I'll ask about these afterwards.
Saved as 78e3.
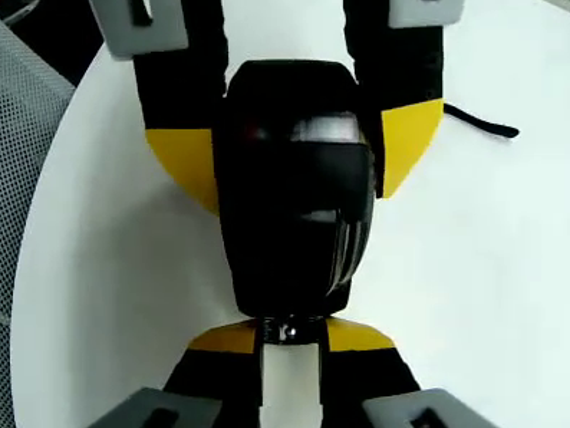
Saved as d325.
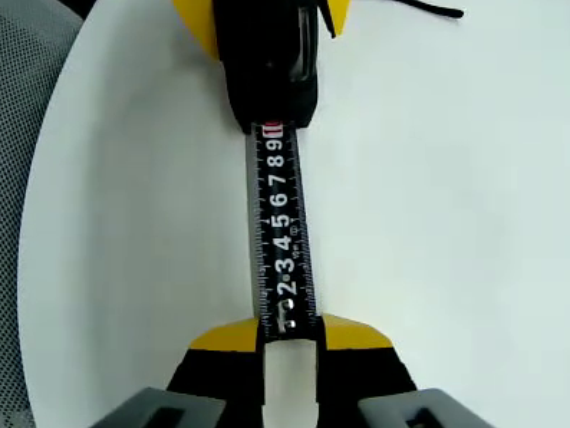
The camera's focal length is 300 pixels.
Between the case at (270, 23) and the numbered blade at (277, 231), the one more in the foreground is the case.
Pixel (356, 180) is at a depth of 15.0 cm.
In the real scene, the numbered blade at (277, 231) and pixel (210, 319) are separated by 5.3 cm, point to point.
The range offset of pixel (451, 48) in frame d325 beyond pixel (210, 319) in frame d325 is 4.0 cm.
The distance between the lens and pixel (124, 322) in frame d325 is 13.4 cm.
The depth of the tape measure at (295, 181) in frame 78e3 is 7.6 cm.
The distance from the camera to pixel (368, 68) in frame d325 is 17.0 cm.
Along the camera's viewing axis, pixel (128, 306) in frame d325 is 13.6 cm out.
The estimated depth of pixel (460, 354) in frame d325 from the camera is 12.3 cm.
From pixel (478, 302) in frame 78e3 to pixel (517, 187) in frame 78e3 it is 8.4 cm.
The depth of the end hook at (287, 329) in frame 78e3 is 11.8 cm.
